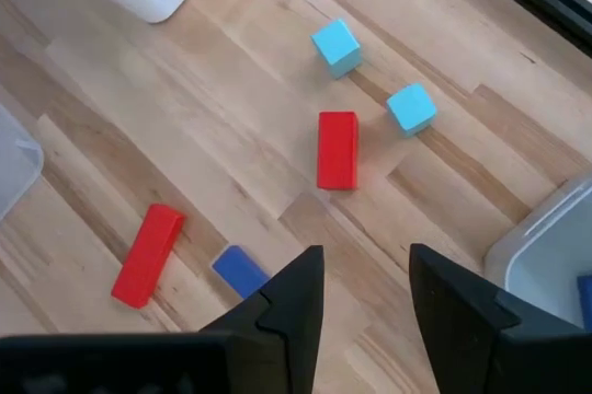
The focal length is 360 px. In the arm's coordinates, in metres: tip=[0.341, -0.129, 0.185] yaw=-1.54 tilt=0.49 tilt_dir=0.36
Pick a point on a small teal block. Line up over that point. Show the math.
Small teal block: at (336, 43)
Spot straight below the gripper: (389, 244)
Offset right in the image ≈ -0.039 m
Offset up in the image ≈ 0.162 m
Image right, in the arm's axes = (cos(yaw), sin(yaw)) = (cos(-1.54), sin(-1.54)) = (0.031, -1.000)
Image up, in the arm's axes = (-sin(yaw), cos(yaw)) = (1.000, 0.031)
Move = offset right × image right + offset up × image up = -0.039 × (0.031, -1.000) + 0.162 × (1.000, 0.031) = (0.161, 0.044) m
New position = tip + move = (0.341, -0.129) + (0.161, 0.044) = (0.502, -0.085) m
Distance to move = √(0.161² + 0.044²) = 0.167 m
Already lined up (within 0.02 m)? 0.167 ≥ 0.02, so no
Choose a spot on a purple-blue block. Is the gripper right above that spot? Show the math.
Purple-blue block: at (236, 267)
Spot straight below the gripper: (389, 244)
Offset right in the image ≈ -0.130 m
Offset up in the image ≈ -0.020 m
Image right, in the arm's axes = (cos(yaw), sin(yaw)) = (cos(-1.54), sin(-1.54)) = (0.031, -1.000)
Image up, in the arm's axes = (-sin(yaw), cos(yaw)) = (1.000, 0.031)
Move = offset right × image right + offset up × image up = -0.130 × (0.031, -1.000) + (-0.020) × (1.000, 0.031) = (-0.024, 0.129) m
New position = tip + move = (0.341, -0.129) + (-0.024, 0.129) = (0.317, 0.000) m
Distance to move = √((-0.024)² + 0.129²) = 0.131 m
Lined up (within 0.02 m)? 0.131 ≥ 0.02, so no
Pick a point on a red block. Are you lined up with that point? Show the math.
Red block: at (144, 266)
Spot straight below the gripper: (389, 244)
Offset right in the image ≈ -0.213 m
Offset up in the image ≈ -0.020 m
Image right, in the arm's axes = (cos(yaw), sin(yaw)) = (cos(-1.54), sin(-1.54)) = (0.031, -1.000)
Image up, in the arm's axes = (-sin(yaw), cos(yaw)) = (1.000, 0.031)
Move = offset right × image right + offset up × image up = -0.213 × (0.031, -1.000) + (-0.020) × (1.000, 0.031) = (-0.027, 0.212) m
New position = tip + move = (0.341, -0.129) + (-0.027, 0.212) = (0.314, 0.083) m
Distance to move = √((-0.027)² + 0.212²) = 0.214 m
Lined up (within 0.02 m)? 0.214 ≥ 0.02, so no
